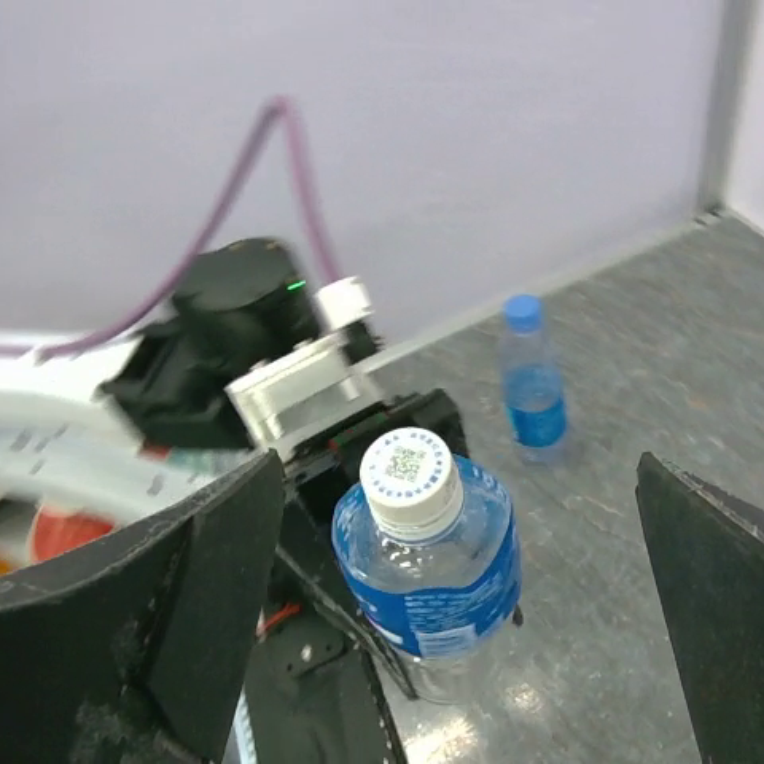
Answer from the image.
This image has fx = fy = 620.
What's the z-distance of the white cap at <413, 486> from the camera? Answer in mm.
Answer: 192 mm.
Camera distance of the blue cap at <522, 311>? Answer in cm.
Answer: 54.6 cm.
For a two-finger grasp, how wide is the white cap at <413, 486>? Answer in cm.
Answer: 2.9 cm.
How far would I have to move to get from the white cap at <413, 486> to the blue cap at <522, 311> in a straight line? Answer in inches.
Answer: 14.6 in.
